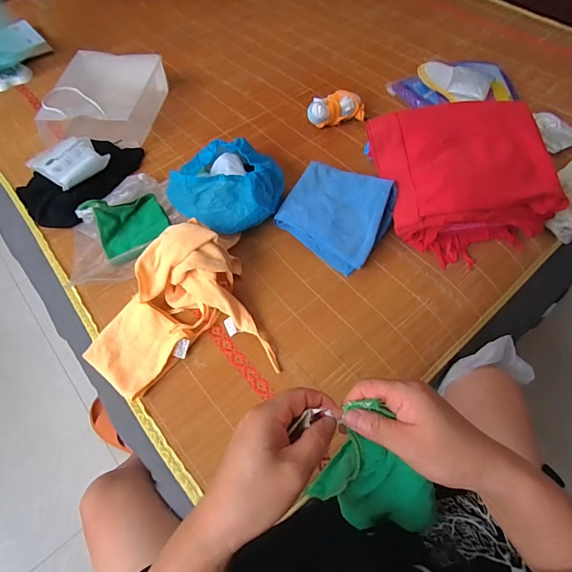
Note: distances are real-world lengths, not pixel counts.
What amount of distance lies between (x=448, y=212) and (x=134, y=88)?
0.69 metres

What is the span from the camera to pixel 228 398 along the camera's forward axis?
532 millimetres

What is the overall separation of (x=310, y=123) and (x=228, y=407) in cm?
64.1

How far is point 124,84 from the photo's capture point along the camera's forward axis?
80.1 centimetres

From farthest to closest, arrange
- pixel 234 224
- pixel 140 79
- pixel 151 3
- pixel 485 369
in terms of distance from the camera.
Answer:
pixel 151 3 → pixel 140 79 → pixel 234 224 → pixel 485 369

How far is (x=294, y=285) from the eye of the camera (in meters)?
0.62

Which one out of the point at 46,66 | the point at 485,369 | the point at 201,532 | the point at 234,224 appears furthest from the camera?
the point at 46,66

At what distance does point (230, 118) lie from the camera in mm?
881

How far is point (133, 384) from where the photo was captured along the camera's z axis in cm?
52.9

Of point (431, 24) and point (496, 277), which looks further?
point (431, 24)

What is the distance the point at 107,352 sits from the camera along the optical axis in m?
0.56

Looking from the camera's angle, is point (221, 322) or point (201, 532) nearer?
point (201, 532)

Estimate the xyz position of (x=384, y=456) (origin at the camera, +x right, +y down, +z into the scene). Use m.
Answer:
(0.079, 0.137, 0.302)

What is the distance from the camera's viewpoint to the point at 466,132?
63.9 cm

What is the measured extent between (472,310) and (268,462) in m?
0.49

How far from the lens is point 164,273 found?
0.55m

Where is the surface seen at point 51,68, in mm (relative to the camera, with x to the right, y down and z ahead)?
(-642, -595, 1027)

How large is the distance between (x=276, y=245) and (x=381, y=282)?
0.19 m

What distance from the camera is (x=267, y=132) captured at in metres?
0.84

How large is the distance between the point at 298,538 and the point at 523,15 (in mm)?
1470

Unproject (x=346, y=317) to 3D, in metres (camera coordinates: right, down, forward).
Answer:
(0.095, 0.050, 0.591)

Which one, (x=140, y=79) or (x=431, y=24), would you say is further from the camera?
(x=431, y=24)

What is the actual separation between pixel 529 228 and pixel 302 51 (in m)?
0.78
